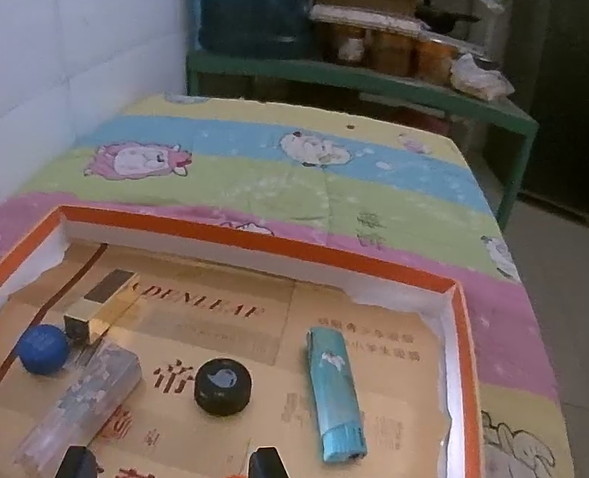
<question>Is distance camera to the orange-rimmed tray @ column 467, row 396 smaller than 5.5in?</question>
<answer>no</answer>
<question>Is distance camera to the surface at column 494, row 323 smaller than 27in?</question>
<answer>yes</answer>
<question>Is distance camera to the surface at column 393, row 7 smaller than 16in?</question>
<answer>no</answer>
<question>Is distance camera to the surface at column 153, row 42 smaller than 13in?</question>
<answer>no</answer>
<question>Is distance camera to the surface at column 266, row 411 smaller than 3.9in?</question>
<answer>no</answer>
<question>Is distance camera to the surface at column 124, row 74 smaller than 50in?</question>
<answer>yes</answer>
